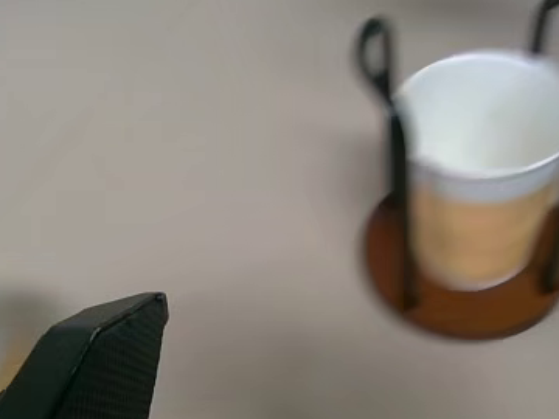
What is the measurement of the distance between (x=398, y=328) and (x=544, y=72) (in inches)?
4.95

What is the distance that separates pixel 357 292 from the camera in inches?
11.72

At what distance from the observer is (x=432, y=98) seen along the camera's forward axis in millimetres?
251

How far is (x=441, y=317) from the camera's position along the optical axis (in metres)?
0.28

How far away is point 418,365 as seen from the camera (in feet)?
0.87

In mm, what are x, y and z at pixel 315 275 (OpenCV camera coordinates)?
(19, 34, 309)

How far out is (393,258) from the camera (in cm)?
30.4

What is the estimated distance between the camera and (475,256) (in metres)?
0.26

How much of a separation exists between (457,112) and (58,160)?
27.0 centimetres

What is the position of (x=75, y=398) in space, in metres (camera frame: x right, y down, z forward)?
(-0.023, 0.021, 0.067)

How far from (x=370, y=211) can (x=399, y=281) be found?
0.168 feet

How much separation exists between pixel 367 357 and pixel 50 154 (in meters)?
0.26

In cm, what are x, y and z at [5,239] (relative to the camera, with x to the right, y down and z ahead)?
(-16.4, 1.9, 37.3)

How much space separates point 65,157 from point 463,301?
273 mm

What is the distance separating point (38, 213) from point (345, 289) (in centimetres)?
20.2

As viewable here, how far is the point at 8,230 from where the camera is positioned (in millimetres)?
378

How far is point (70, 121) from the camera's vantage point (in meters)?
0.44

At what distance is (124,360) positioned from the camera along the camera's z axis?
0.273 feet
